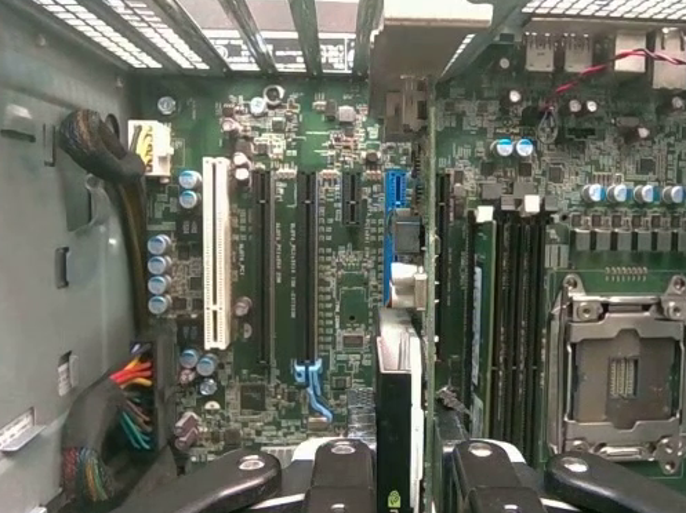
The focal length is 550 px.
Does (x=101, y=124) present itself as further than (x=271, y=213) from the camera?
No

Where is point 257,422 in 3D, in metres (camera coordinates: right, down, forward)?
(-0.041, 0.080, 0.265)

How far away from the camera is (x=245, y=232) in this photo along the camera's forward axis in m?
0.256

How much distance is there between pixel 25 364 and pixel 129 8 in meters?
0.115

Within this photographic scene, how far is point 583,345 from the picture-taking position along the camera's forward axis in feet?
0.852

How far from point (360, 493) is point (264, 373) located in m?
0.173

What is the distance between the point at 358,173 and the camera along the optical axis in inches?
9.73

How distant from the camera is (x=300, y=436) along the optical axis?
10.46 inches

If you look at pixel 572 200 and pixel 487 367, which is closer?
pixel 487 367

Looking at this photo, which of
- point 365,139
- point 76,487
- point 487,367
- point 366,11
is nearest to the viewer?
point 366,11

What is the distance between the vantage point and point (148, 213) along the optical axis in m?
0.255

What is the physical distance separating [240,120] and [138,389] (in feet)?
0.414

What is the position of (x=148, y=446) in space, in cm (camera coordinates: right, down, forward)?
(-8.3, 8.1, 24.0)

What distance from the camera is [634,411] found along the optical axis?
264 mm

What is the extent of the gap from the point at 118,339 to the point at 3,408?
78 mm

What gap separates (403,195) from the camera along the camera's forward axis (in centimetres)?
24.9

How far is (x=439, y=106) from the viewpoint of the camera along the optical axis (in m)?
0.252

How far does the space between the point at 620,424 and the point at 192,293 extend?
21.9 cm

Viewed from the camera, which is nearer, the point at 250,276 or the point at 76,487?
the point at 76,487

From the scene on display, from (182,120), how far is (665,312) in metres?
0.249

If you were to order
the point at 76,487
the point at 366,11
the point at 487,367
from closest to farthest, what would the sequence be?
the point at 366,11 → the point at 76,487 → the point at 487,367

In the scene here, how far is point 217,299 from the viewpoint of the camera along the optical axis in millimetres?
246

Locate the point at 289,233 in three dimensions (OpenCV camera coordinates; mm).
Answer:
(-25, -11, 256)
